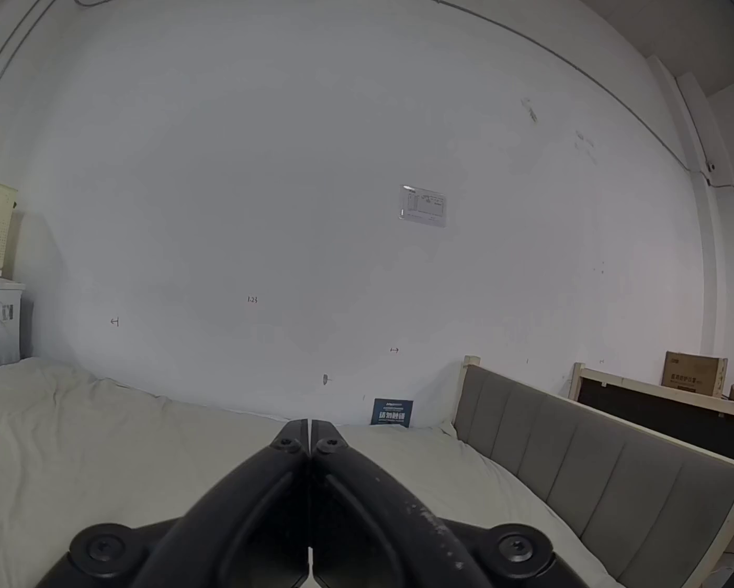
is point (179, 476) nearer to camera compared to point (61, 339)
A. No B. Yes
B
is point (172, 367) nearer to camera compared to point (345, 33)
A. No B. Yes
B
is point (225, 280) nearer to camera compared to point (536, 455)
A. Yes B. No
B
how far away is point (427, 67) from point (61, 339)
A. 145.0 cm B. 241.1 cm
B
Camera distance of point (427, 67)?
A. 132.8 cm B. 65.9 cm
A
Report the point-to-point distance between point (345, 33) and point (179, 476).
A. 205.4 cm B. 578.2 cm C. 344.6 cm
A
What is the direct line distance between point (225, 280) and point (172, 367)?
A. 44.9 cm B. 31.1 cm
A
